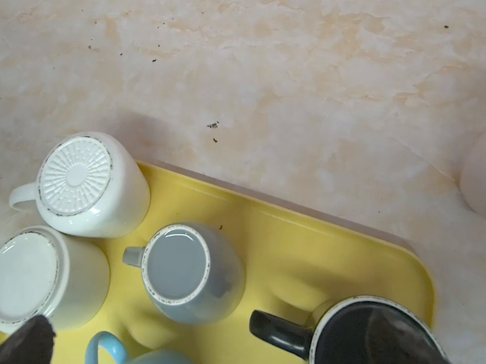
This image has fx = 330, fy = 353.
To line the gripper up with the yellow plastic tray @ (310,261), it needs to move 4 inches to the right.
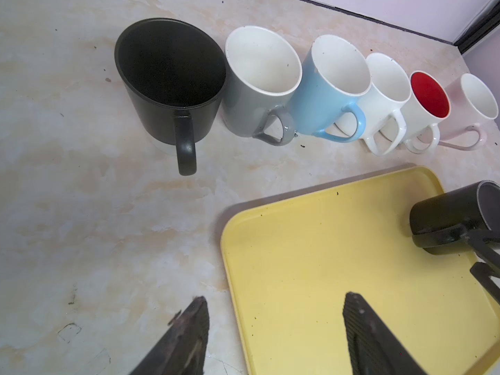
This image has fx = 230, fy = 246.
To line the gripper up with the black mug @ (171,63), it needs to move 4 inches to the left.
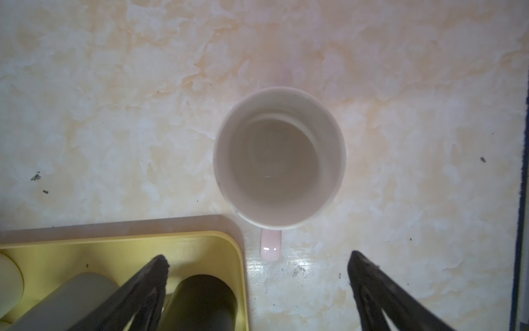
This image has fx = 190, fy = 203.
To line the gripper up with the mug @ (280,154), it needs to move 1 inch to the right.
